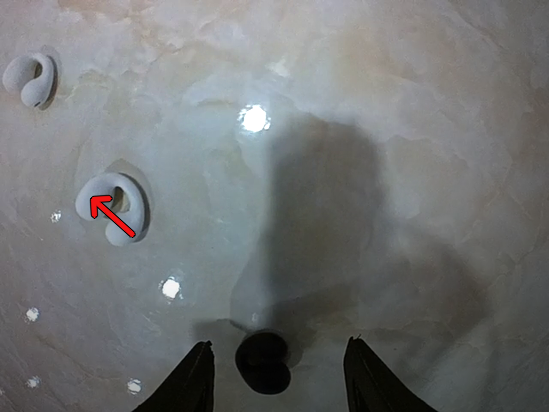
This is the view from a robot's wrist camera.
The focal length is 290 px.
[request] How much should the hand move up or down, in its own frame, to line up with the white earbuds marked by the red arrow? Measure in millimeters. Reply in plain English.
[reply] Aligning the fingers with the white earbuds marked by the red arrow, as seen in the wrist camera, takes a vertical move of 51 mm up.
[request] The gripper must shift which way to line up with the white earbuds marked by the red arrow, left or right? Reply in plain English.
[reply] Measured against the claw, the white earbuds marked by the red arrow lies left.
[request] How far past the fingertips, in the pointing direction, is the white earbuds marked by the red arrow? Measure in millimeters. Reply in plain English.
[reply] Depth-wise, along the approach, the white earbuds marked by the red arrow lies in front of the fingers by 21 mm.
